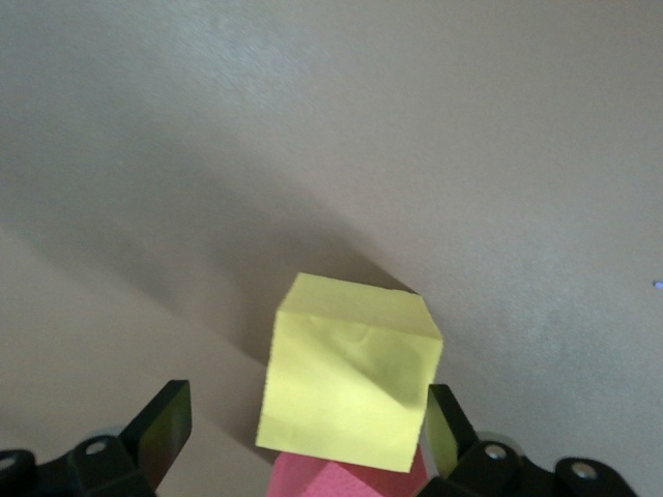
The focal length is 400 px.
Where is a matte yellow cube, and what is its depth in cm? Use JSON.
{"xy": [357, 347], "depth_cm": 15.3}
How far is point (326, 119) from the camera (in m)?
0.194
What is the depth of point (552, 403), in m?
0.216
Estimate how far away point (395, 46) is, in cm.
18.6
